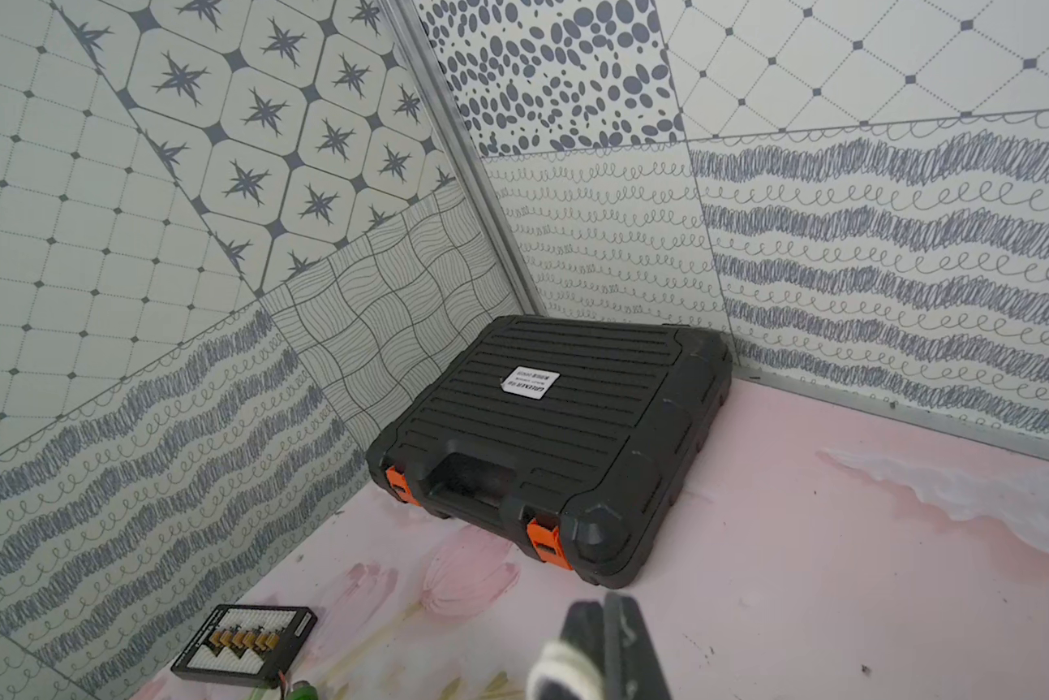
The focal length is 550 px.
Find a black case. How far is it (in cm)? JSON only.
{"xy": [564, 470], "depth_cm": 51.4}
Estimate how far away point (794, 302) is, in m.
0.576
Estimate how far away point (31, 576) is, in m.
0.552
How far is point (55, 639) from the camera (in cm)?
57.3
